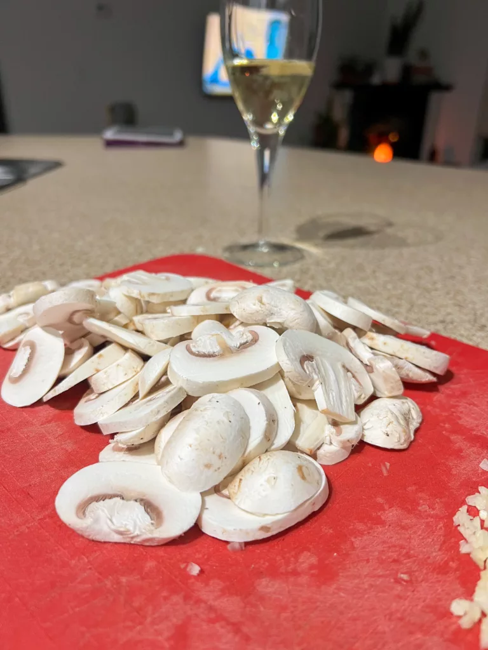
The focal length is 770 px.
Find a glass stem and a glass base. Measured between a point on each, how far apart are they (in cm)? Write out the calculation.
Glass stem: at (265, 178), depth: about 54.8 cm
Glass base: at (263, 254), depth: about 55.5 cm
Difference across the image: about 5.4 cm
Depth difference = 55.5 - 54.8 = 0.7 cm
Straight-line distance = sqrt(difference across the image^2 + depth difference^2) = sqrt(5.4^2 + 0.7^2) = 5.4 cm
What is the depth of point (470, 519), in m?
0.310
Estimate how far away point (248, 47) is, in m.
0.482
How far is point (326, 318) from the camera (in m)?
0.381
